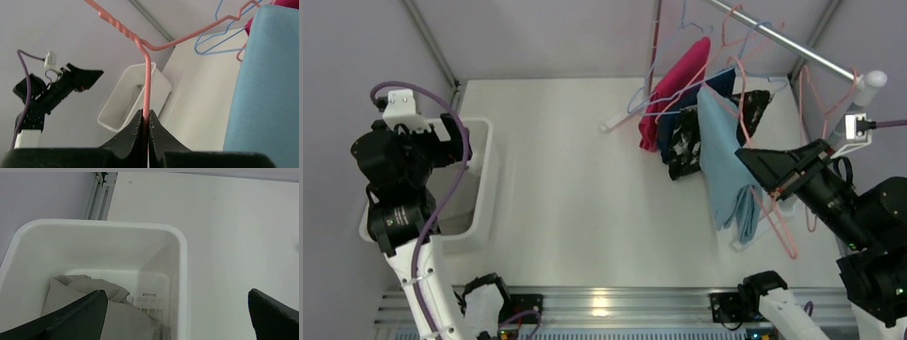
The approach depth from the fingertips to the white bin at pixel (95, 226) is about 22.2 cm.
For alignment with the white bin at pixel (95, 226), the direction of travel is left.
